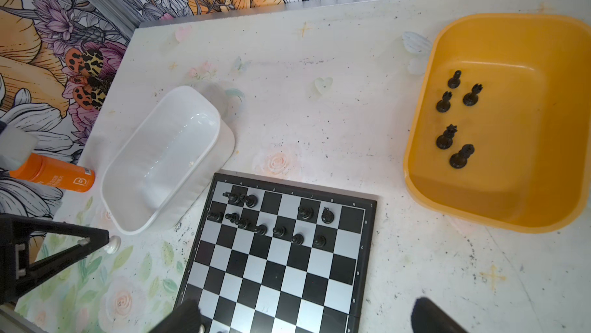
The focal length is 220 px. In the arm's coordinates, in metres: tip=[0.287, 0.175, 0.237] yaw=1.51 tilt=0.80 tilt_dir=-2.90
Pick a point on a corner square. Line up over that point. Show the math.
Corner square: pixel (352, 216)
Spot straight below the gripper: (350, 271)
Offset right in the picture ≈ 0.006 m
Offset up in the picture ≈ 0.067 m
Picture right, in the arm's axes = (cos(yaw), sin(yaw)) = (cos(1.51), sin(1.51)) = (0.061, 0.998)
Picture up, in the arm's axes = (-sin(yaw), cos(yaw)) = (-0.998, 0.061)
Move = offset right × picture right + offset up × picture up = 0.006 × (0.061, 0.998) + 0.067 × (-0.998, 0.061) = (-0.067, 0.010) m
Goal = tip + move = (0.287, 0.175) + (-0.067, 0.010) = (0.220, 0.185) m
Distance to move = √((-0.067)² + 0.010²) = 0.068 m
Lined up already (within 0.02 m)? 0.068 ≥ 0.02, so no
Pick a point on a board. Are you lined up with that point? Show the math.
Board: pixel (278, 293)
Spot straight below the gripper: (350, 271)
Offset right in the picture ≈ -0.102 m
Offset up in the picture ≈ -0.028 m
Picture right, in the arm's axes = (cos(yaw), sin(yaw)) = (cos(1.51), sin(1.51)) = (0.061, 0.998)
Picture up, in the arm's axes = (-sin(yaw), cos(yaw)) = (-0.998, 0.061)
Move = offset right × picture right + offset up × picture up = -0.102 × (0.061, 0.998) + (-0.028) × (-0.998, 0.061) = (0.022, -0.104) m
Goal = tip + move = (0.287, 0.175) + (0.022, -0.104) = (0.309, 0.071) m
Distance to move = √(0.022² + (-0.104)²) = 0.106 m
Lined up (within 0.02 m)? 0.106 ≥ 0.02, so no
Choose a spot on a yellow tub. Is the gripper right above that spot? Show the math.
Yellow tub: pixel (532, 57)
Spot straight below the gripper: (350, 271)
Offset right in the picture ≈ 0.255 m
Offset up in the picture ≈ 0.254 m
Picture right, in the arm's axes = (cos(yaw), sin(yaw)) = (cos(1.51), sin(1.51)) = (0.061, 0.998)
Picture up, in the arm's axes = (-sin(yaw), cos(yaw)) = (-0.998, 0.061)
Move = offset right × picture right + offset up × picture up = 0.255 × (0.061, 0.998) + 0.254 × (-0.998, 0.061) = (-0.238, 0.270) m
Goal = tip + move = (0.287, 0.175) + (-0.238, 0.270) = (0.049, 0.445) m
Distance to move = √((-0.238)² + 0.270²) = 0.360 m
Lined up (within 0.02 m)? 0.360 ≥ 0.02, so no
